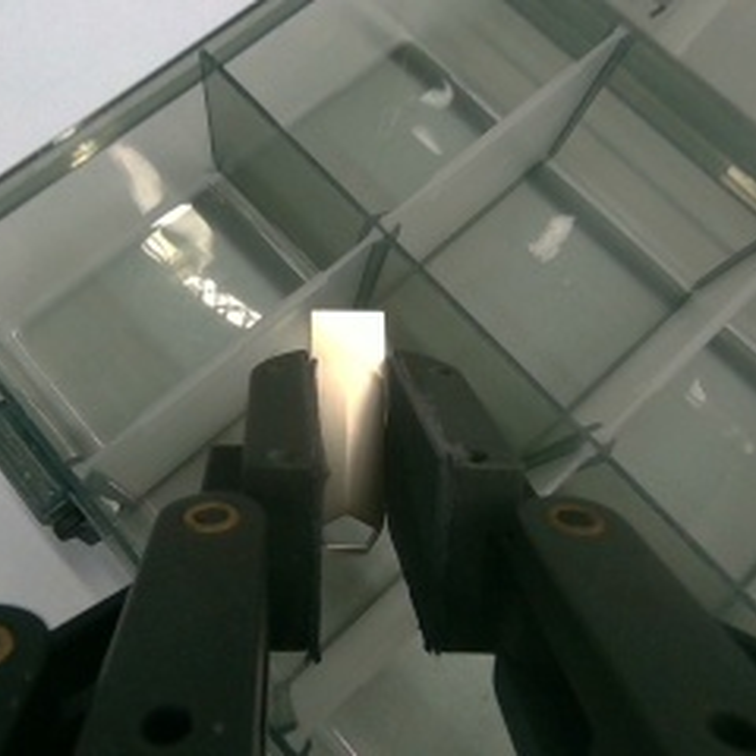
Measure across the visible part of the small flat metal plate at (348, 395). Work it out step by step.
Real size: about 2.8 cm
Edge pixels: (349, 310), (349, 515)
Size in the image = 515 - 310 = 205 px
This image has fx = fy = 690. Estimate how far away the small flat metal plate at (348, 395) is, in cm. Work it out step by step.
Depth = focal length * real size / size in the image = 690 * 2.8 / 205 = 9.4 cm
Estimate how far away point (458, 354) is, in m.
0.123
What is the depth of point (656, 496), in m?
0.144
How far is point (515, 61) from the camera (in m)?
0.173
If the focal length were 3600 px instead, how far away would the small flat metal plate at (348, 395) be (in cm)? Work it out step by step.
Depth = focal length * real size / size in the image = 3600 * 2.8 / 205 = 49.2 cm
